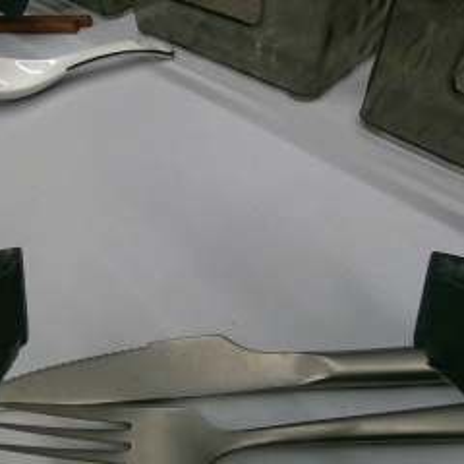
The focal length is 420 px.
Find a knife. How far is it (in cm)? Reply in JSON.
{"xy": [194, 366], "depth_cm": 13.9}
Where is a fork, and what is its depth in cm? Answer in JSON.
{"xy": [165, 435], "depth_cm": 12.6}
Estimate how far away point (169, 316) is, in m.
0.15
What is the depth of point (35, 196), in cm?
20.3
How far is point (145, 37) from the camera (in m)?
0.29
